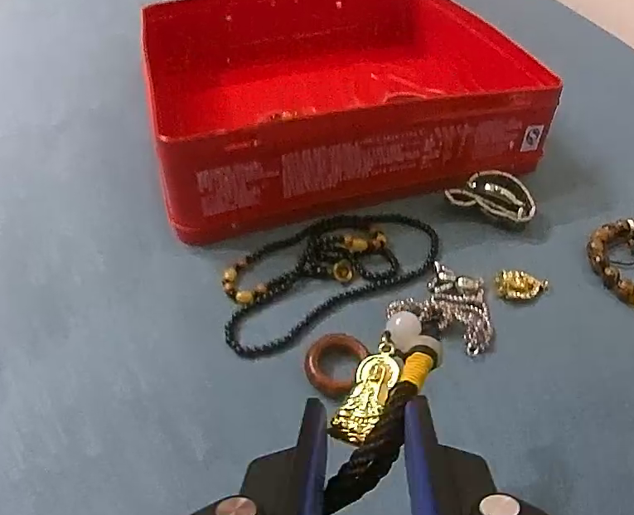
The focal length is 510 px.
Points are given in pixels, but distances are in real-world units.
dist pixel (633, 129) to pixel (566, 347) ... 28cm.
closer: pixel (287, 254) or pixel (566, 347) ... Pixel (566, 347).
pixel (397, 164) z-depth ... 28cm.
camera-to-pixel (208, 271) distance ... 26cm.
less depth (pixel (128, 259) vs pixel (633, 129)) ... Pixel (128, 259).
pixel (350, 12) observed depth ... 43cm.
